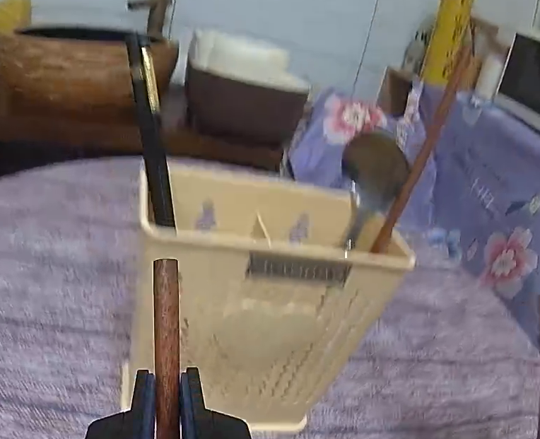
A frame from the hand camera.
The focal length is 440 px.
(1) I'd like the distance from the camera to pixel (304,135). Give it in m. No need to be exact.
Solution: 0.87 meters.
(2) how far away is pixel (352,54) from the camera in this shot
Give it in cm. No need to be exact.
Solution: 128 centimeters.
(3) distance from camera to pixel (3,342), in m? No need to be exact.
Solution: 0.27 meters.
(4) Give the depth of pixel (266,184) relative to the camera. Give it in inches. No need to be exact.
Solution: 10 inches.
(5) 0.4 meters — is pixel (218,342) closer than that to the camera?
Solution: Yes.
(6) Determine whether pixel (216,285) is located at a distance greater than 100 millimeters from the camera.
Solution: Yes.
